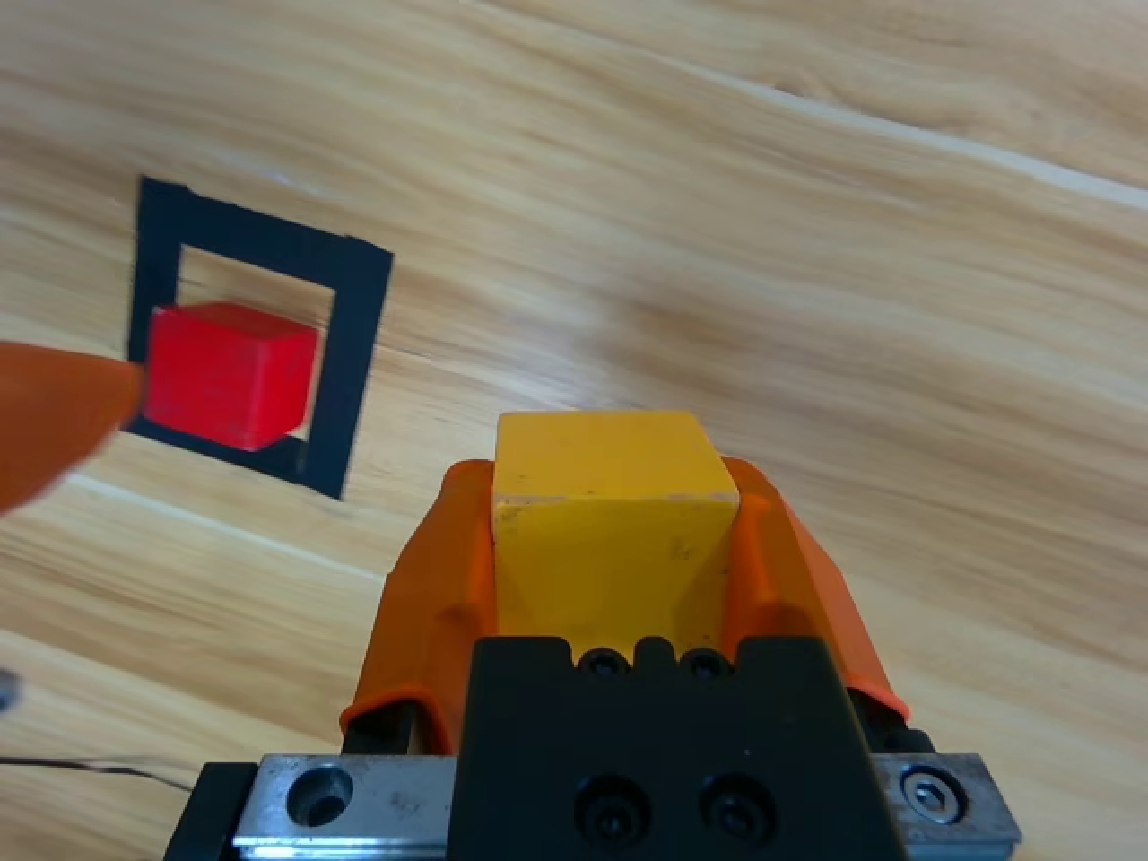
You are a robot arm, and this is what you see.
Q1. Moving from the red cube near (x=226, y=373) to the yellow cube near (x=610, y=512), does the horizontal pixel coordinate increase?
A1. yes

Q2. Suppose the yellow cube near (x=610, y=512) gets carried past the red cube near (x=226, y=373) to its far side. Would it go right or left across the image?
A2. left

